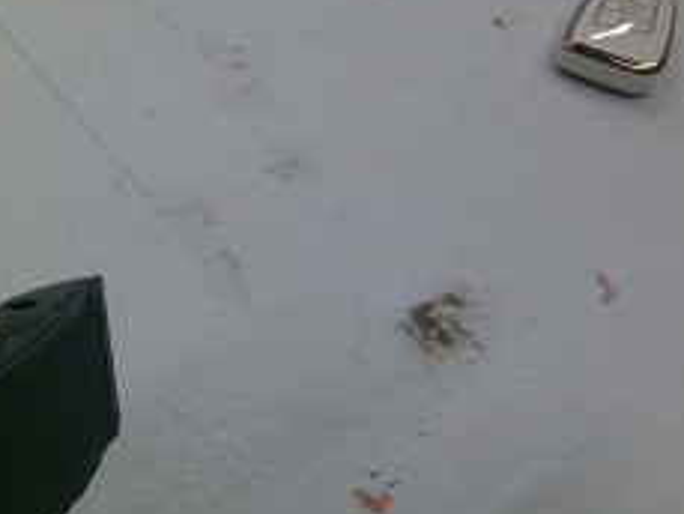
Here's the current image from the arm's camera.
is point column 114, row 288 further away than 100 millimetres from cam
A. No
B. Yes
B
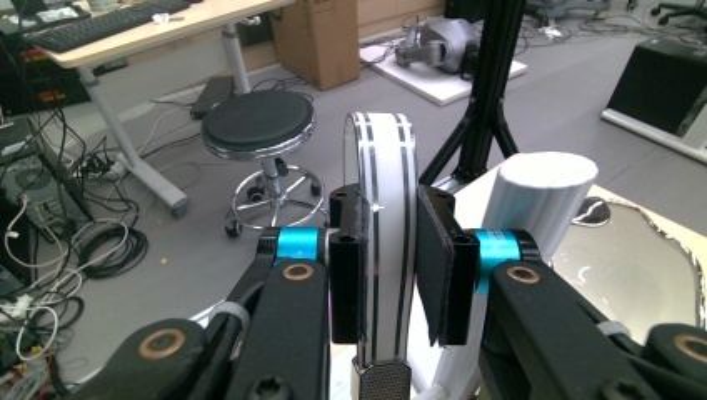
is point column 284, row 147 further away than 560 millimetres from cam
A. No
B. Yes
B
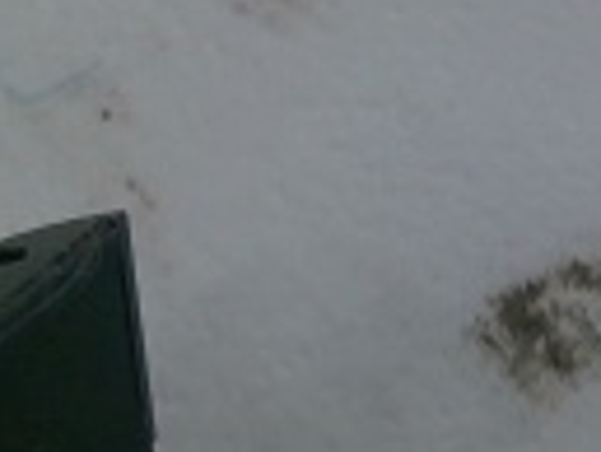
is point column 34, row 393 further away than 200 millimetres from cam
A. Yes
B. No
B
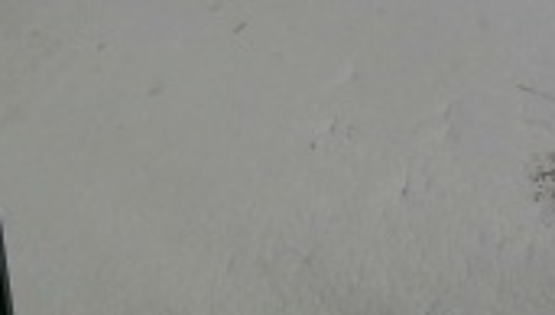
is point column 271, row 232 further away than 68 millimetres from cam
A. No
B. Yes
B
